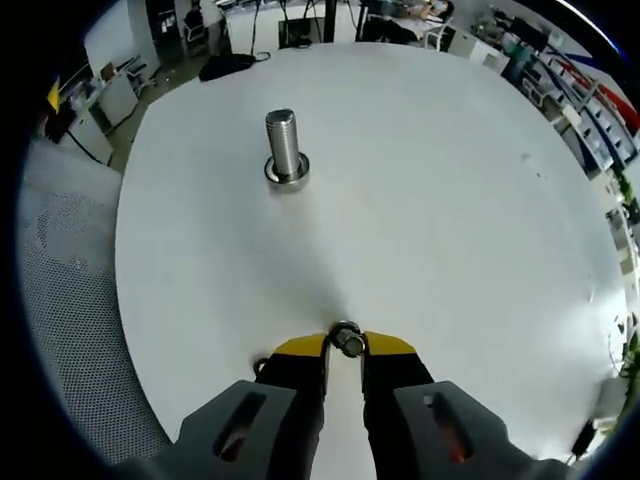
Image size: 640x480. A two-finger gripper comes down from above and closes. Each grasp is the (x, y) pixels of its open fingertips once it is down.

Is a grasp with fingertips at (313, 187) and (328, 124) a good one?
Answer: No

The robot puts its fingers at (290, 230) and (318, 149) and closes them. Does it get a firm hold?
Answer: No

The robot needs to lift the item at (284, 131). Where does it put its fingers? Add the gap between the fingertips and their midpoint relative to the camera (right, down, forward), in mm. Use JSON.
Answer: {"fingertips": [[242, 158], [328, 147]], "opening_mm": 61, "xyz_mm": [-35, -61, 134]}

